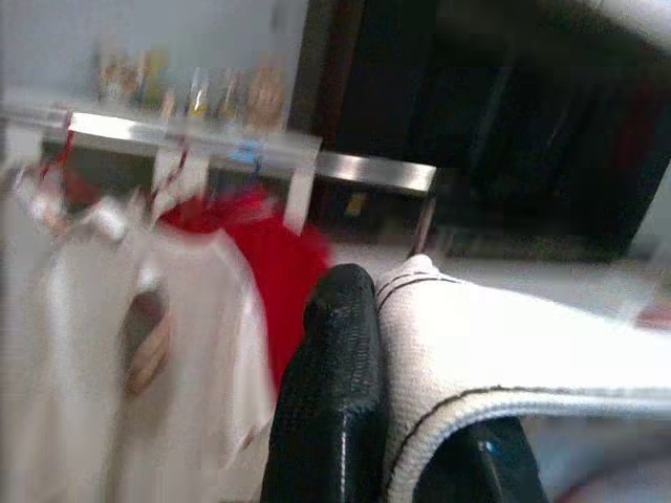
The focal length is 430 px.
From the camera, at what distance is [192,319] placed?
616mm

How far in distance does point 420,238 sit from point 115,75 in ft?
3.122

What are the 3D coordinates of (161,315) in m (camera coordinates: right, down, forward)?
(-0.225, 0.083, 0.541)

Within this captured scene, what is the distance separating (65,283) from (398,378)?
2.063ft

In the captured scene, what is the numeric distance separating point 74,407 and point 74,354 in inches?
3.12

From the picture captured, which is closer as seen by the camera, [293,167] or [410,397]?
[410,397]

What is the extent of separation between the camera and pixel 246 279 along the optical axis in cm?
58.0

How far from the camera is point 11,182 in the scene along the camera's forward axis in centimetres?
59.4

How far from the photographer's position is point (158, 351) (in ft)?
1.794

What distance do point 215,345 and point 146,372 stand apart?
3.77 inches

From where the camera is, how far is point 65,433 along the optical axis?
0.605m

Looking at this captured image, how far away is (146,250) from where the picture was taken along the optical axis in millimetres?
514

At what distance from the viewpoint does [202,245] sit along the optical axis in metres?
0.595

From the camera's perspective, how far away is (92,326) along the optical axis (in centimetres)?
56.3

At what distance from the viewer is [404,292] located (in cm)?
8.2

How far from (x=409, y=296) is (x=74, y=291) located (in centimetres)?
60.5

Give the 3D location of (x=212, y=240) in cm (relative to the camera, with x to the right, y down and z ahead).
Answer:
(-17.4, -1.5, 59.0)

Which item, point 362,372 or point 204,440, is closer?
point 362,372

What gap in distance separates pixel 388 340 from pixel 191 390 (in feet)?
2.114

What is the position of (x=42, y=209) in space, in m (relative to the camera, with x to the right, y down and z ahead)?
(-0.395, -0.057, 0.564)
